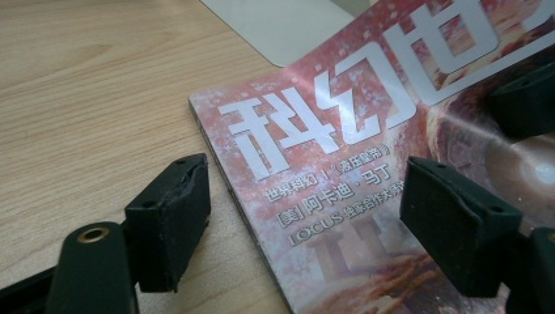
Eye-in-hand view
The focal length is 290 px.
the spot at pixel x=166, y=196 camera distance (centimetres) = 6.6
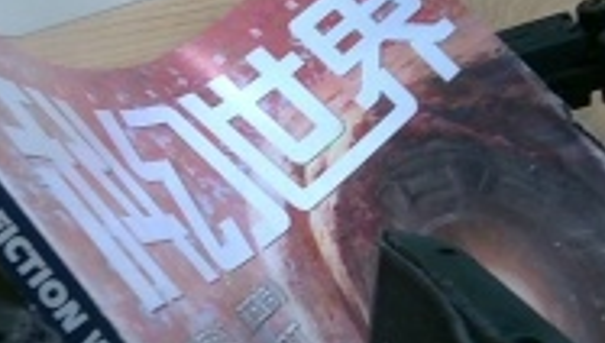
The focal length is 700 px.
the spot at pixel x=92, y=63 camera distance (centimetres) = 17.0
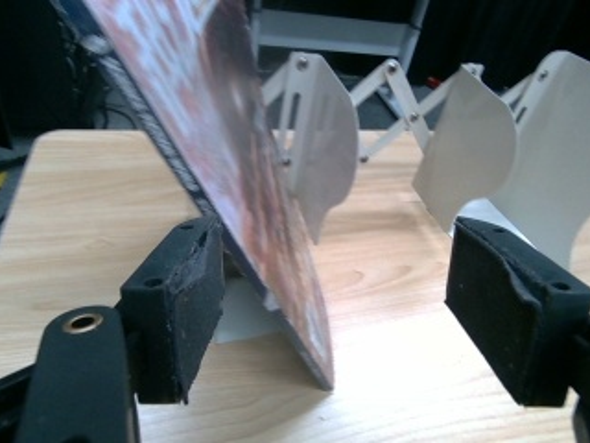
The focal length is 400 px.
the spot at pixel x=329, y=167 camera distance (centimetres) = 30.0
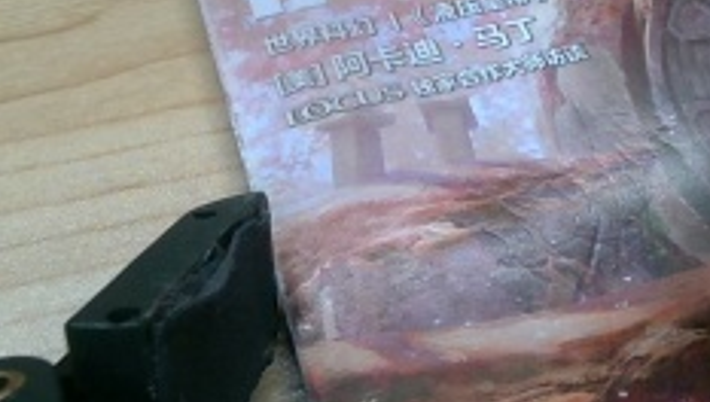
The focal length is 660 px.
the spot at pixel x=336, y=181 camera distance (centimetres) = 11.5
